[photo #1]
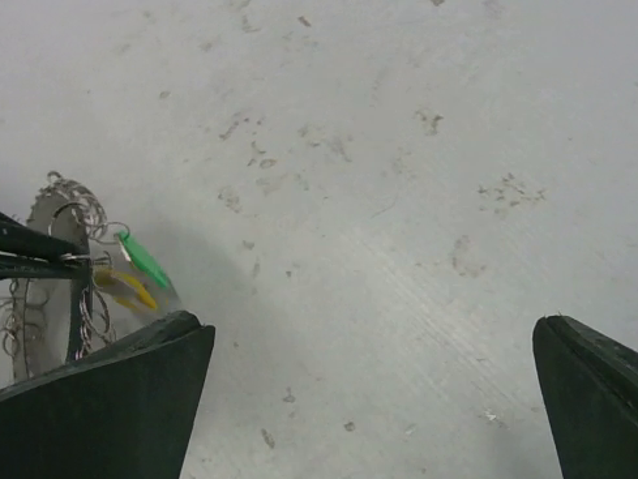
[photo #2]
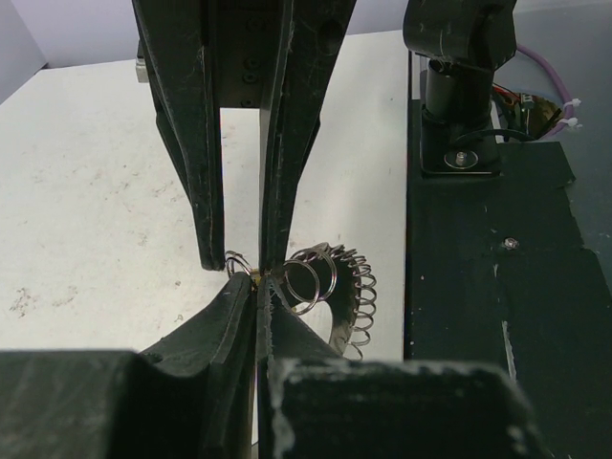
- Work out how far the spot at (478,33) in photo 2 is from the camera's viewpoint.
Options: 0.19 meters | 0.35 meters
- 0.35 meters
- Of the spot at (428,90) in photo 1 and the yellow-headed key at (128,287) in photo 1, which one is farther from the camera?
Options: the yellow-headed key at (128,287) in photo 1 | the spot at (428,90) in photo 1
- the spot at (428,90) in photo 1
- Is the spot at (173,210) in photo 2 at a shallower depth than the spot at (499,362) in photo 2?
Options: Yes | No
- No
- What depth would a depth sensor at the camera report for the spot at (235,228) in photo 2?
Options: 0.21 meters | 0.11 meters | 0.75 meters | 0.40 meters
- 0.40 meters
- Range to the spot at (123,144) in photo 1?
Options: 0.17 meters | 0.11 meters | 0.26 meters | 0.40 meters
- 0.40 meters
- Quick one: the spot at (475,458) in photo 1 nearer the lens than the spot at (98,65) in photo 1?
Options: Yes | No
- Yes
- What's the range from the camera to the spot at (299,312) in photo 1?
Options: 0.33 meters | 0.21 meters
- 0.33 meters
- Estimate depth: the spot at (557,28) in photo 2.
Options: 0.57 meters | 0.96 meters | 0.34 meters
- 0.57 meters
